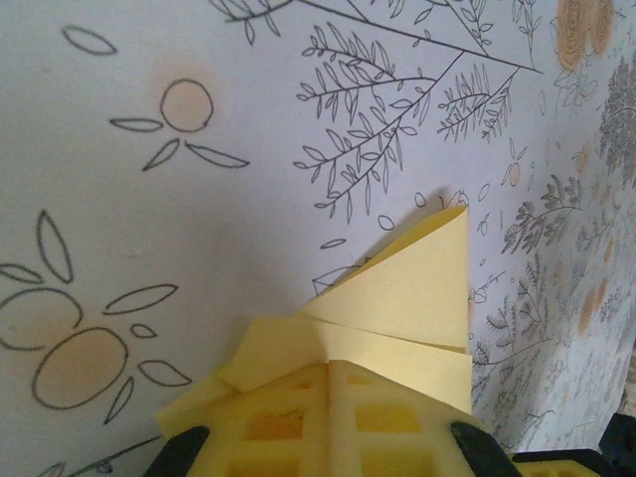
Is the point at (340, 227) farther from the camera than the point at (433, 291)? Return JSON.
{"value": false}

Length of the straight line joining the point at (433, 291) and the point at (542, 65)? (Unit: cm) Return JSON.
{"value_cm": 10.4}

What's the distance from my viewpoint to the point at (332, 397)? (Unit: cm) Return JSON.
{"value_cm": 7.2}

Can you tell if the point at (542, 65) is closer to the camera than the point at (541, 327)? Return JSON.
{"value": true}

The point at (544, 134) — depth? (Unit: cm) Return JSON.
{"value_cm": 16.4}

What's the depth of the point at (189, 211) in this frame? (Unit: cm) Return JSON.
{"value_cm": 6.4}

